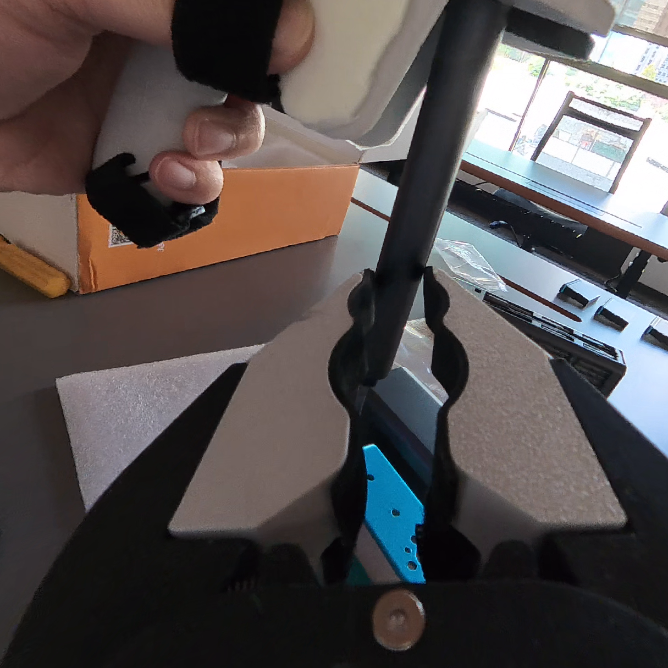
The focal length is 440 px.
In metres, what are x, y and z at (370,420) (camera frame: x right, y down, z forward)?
(0.023, 0.044, 0.232)

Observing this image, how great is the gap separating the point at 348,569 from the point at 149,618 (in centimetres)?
12.1

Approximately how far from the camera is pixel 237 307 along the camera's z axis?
357 millimetres

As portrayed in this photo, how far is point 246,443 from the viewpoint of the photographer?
8.1cm

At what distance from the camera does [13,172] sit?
0.465 feet

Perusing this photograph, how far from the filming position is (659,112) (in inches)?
101.61

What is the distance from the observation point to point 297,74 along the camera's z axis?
107 millimetres

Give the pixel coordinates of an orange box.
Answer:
(220, 224)

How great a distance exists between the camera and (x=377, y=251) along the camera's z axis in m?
0.510

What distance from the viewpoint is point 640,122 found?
1867 millimetres

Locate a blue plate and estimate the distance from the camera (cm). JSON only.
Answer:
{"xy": [392, 520], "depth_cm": 16.1}

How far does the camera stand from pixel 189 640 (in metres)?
0.054

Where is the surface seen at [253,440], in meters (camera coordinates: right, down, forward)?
(-0.012, 0.018, 0.081)

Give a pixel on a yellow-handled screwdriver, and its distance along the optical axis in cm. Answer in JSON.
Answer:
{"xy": [21, 265], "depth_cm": 32.0}

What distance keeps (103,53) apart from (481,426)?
15.0 centimetres
